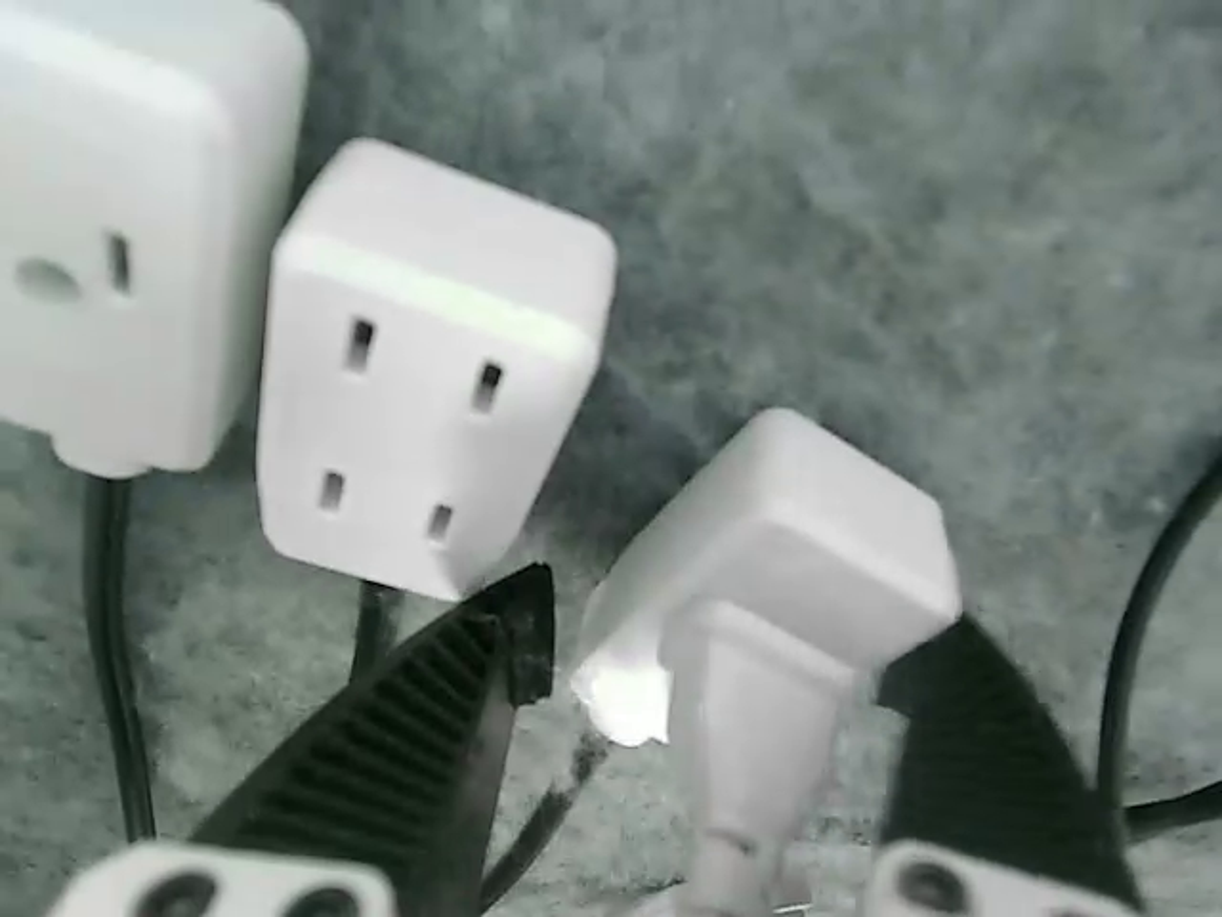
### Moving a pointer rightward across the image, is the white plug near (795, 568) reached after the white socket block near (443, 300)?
yes

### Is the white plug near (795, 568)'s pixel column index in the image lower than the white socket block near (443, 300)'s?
no

